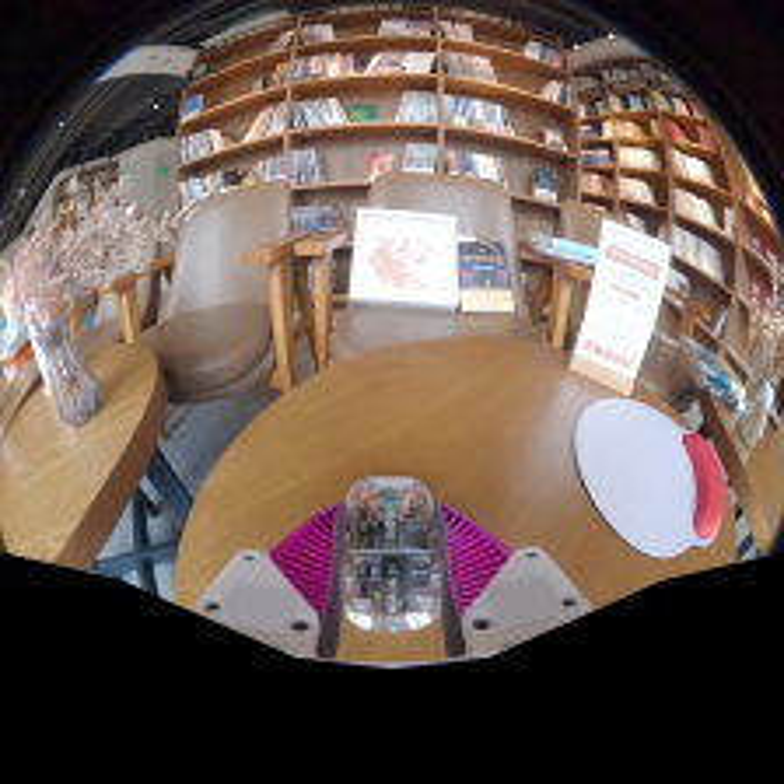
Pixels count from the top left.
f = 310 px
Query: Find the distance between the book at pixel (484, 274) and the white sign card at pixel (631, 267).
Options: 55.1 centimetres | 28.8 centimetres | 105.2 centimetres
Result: 55.1 centimetres
